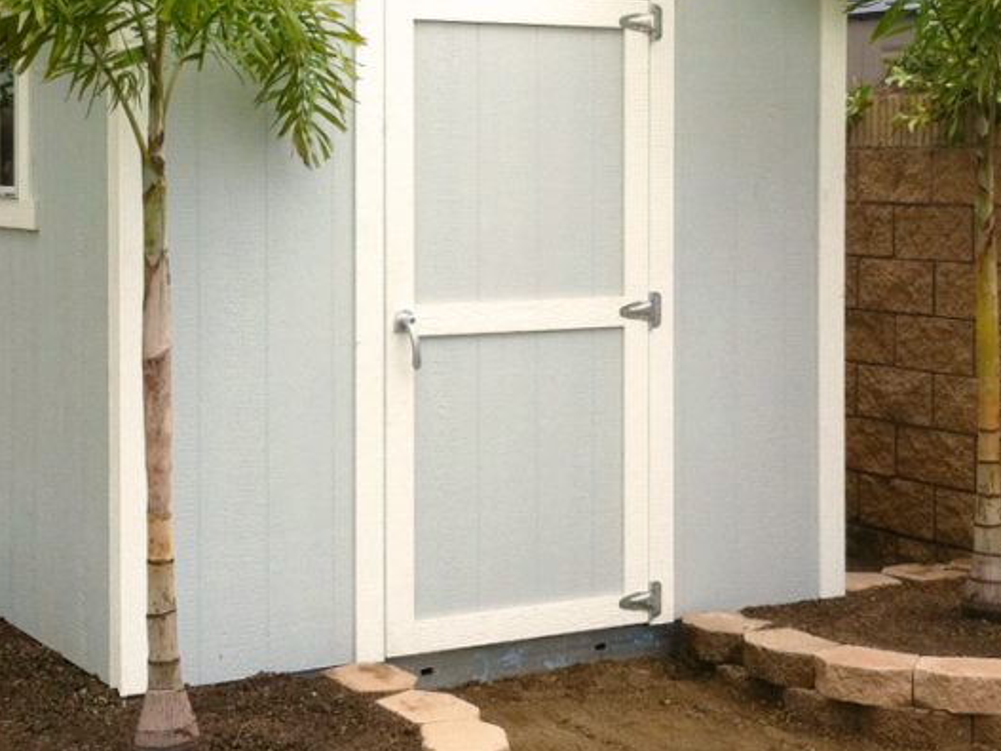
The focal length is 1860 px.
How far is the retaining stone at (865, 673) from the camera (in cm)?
534.0
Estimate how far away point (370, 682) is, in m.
5.188
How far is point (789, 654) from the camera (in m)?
5.566
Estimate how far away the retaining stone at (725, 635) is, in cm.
583.6
